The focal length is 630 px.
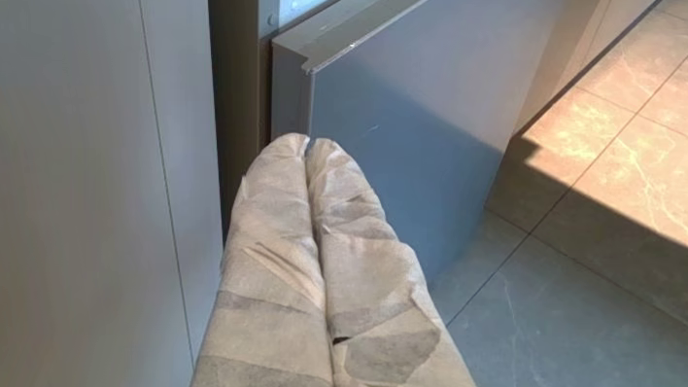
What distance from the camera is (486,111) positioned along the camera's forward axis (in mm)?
968

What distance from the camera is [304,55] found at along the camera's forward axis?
51.8 cm

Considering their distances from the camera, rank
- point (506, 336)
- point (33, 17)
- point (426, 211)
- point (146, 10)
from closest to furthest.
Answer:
1. point (33, 17)
2. point (146, 10)
3. point (426, 211)
4. point (506, 336)

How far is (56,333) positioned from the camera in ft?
1.714

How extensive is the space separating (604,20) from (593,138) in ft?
0.943

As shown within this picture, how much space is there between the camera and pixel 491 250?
141.2cm

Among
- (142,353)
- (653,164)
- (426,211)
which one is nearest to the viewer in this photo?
(142,353)

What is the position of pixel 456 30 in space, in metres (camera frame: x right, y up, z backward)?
(0.118, 0.176, -0.708)

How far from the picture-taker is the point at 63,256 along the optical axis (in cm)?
48.0

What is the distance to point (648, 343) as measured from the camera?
130.5 centimetres

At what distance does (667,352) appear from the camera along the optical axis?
1.296m

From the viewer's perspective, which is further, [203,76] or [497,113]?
[497,113]

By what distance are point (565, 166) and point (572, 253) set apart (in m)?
0.265

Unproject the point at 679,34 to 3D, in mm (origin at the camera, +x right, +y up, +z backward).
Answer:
(991, 476, -2048)

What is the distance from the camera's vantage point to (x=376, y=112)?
0.647 meters

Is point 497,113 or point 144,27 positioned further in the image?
point 497,113

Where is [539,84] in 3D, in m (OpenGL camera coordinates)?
(0.425, 0.242, -1.470)

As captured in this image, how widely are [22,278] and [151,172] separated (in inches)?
5.32

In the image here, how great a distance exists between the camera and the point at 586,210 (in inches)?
59.94

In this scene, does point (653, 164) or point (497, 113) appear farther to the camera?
point (653, 164)

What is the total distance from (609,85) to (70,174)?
5.570ft

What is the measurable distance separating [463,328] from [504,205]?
1.159ft

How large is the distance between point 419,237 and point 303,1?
547 mm
